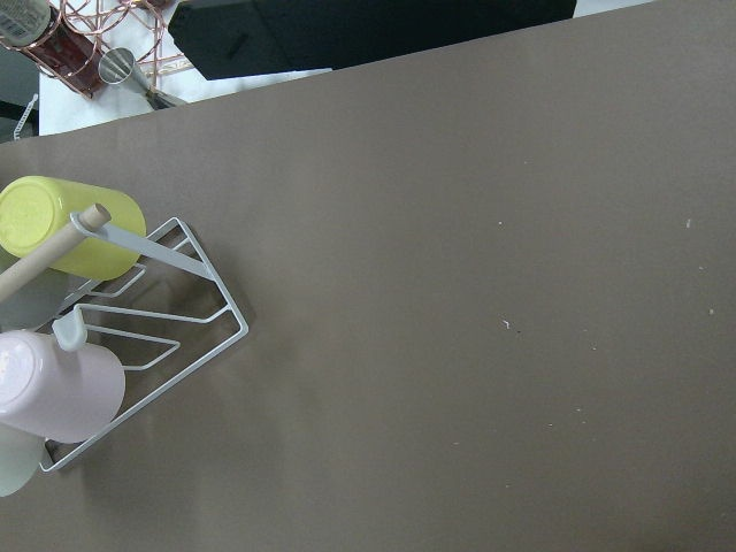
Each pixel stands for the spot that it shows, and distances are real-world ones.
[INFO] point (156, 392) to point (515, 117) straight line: 15.9 inches
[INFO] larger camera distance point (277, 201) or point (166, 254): point (277, 201)
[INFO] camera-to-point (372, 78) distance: 19.9 inches
